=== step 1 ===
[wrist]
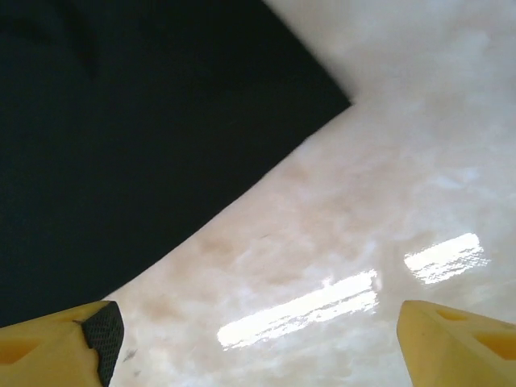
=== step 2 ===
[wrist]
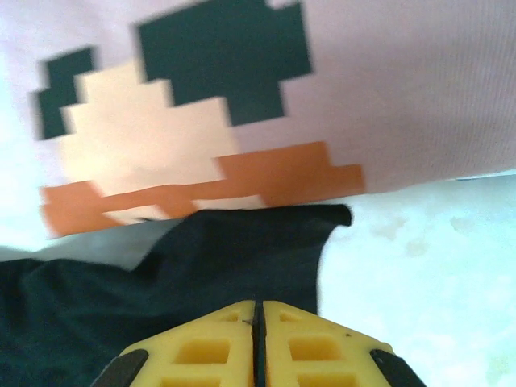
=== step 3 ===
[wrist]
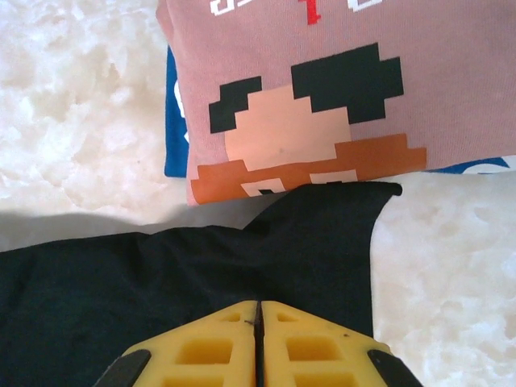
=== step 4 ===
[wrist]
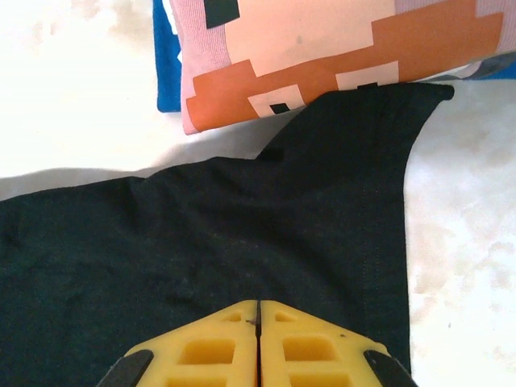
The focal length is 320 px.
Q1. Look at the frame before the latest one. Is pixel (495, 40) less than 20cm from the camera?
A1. Yes

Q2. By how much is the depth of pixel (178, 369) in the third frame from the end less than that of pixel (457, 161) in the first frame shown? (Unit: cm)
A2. 8.8

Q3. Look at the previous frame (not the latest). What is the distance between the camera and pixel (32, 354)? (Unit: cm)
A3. 22.0

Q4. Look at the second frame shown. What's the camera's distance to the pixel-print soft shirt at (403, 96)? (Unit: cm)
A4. 6.2

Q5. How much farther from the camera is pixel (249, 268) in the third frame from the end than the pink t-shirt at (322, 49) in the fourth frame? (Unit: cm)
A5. 2.8

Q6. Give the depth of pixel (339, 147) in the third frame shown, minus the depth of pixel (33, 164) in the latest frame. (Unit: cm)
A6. -7.5

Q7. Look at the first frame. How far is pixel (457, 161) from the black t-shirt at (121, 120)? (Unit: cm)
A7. 18.0

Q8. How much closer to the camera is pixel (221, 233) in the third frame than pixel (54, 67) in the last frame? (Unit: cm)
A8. 2.9

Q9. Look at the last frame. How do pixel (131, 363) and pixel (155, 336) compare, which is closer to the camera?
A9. pixel (131, 363)

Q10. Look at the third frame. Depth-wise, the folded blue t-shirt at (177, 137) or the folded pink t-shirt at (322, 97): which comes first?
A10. folded pink t-shirt

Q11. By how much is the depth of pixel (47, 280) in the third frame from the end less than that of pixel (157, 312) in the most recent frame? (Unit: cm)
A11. 5.0

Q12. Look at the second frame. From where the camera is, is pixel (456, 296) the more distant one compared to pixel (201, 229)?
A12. Yes

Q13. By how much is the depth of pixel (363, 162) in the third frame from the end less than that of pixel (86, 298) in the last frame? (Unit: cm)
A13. 12.2

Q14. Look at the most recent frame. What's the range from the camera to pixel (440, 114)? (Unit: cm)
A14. 16.2

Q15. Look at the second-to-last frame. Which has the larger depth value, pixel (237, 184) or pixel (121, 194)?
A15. pixel (121, 194)

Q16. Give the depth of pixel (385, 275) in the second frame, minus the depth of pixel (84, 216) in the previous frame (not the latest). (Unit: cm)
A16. -8.3

